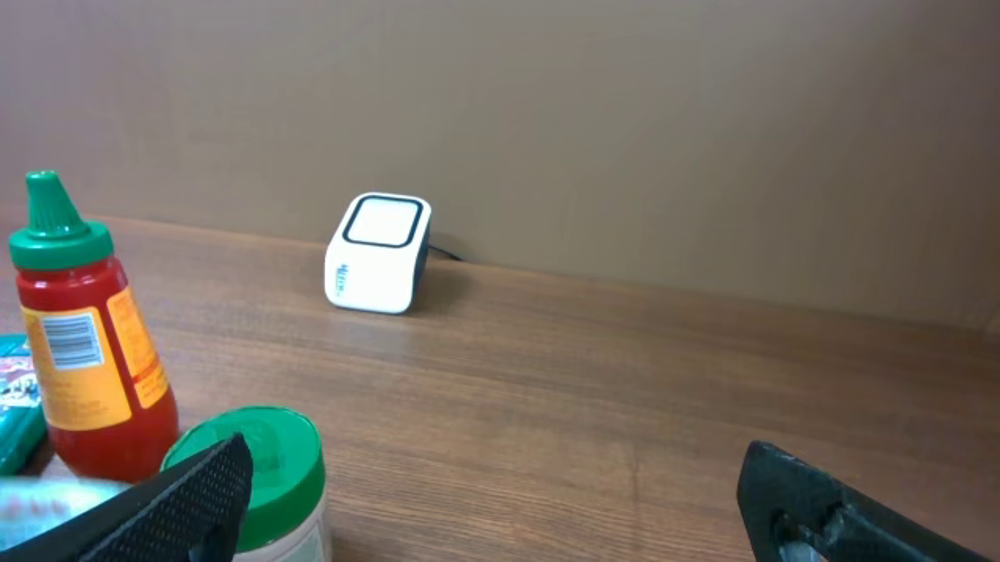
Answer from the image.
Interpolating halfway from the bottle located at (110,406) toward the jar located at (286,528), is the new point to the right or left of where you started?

right

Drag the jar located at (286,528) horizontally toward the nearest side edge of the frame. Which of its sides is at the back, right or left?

right

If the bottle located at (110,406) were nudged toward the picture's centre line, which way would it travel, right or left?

right

